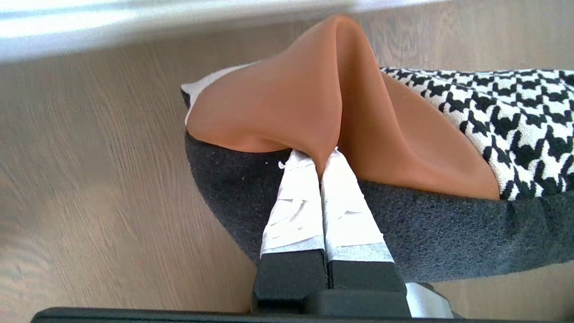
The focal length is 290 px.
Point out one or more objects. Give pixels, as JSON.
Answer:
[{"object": "cushion", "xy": [314, 98]}]

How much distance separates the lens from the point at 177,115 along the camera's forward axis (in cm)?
48.7
